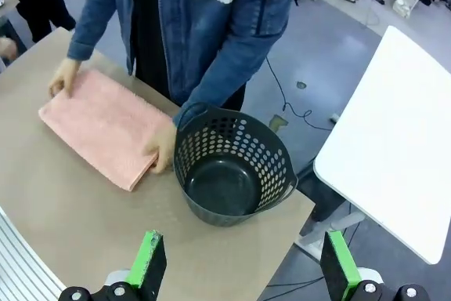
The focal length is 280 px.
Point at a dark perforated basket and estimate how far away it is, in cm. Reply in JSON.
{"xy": [232, 164], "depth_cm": 78.2}
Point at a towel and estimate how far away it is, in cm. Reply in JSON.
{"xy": [105, 122], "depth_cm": 75.6}
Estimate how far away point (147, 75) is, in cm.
83.0
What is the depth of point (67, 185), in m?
0.69
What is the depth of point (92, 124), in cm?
74.6
